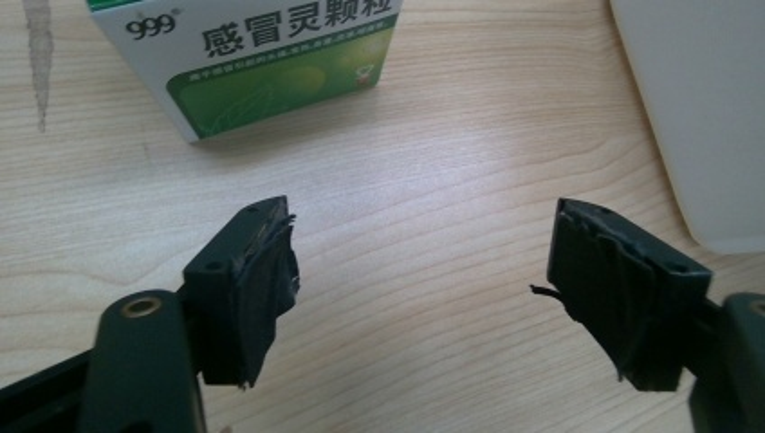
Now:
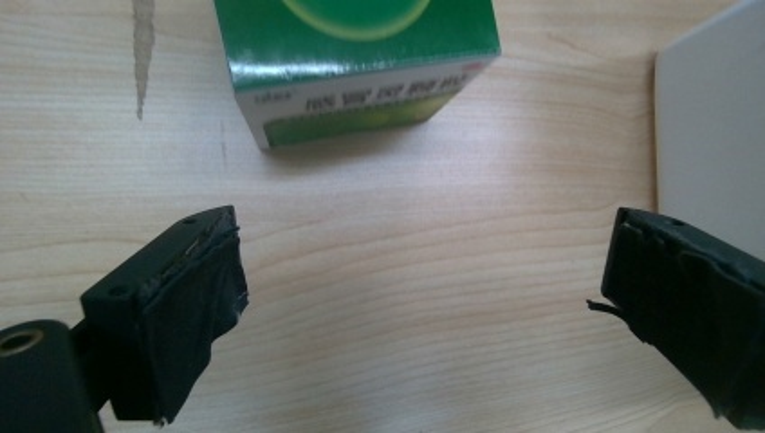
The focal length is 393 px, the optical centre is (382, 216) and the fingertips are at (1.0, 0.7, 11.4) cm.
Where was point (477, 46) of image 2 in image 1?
out of view
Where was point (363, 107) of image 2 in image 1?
[282, 49]
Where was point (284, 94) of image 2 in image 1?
[165, 21]
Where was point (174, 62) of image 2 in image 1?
[78, 66]
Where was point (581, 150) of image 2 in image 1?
[554, 92]
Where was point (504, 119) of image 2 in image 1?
[460, 73]
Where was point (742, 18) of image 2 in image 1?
out of view
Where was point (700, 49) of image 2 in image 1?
out of view
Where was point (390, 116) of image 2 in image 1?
[325, 73]
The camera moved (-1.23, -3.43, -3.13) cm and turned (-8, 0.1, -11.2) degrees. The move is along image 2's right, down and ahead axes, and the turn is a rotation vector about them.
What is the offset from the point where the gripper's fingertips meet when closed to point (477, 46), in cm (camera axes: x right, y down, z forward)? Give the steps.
Match in image 1: out of view, so can't triangulate
Estimated depth ≈ 12.4 cm
Right of the camera = (x − centre x) × depth ÷ focal length = (477 − 382) × 12.4 ÷ 393 = 3.0 cm
Down from the camera = (y − centre y) × depth ÷ focal length = (46 − 216) × 12.4 ÷ 393 = -5.4 cm
Offset = (right, down, depth) − fingertips = (3.0, -5.4, 12.4) − (1.0, 0.7, 11.4) = (2.0, -6.1, 1.0) cm
Would the fingertips close on that exact spot? no
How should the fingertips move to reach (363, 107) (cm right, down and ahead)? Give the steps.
Match in image 1: (282, 49)
Lens distortion: small
Corrected for the turn = (282, 49) rotated by (8, -0.1, 11.2) degrees = (316, -38)
Disparity in y = -38 − 107 = -145 px
Pixels from centre = -38 − 216 = -254 px
Depth = (focal length × move down − pixels from centre × move ahead) ÷ disparity = (393 × (-3.43) − (-254) × (-3.13)) ÷ (-145) = (-1347.99 − 795.02) ÷ (-145) = -2143.01 ÷ (-145) = 14.8 cm
Right of the camera = (x − centre x) × depth ÷ focal length = (363 − 382) × 14.8 ÷ 393 = -0.7 cm
Down from the camera = (y − centre y) × depth ÷ focal length = (107 − 216) × 14.8 ÷ 393 = -4.1 cm
Offset = (right, down, depth) − fingertips = (-0.7, -4.1, 14.8) − (1.0, 0.7, 11.4) = (-1.7, -4.8, 3.4) cm
Would the fingertips close on that exact spot? no
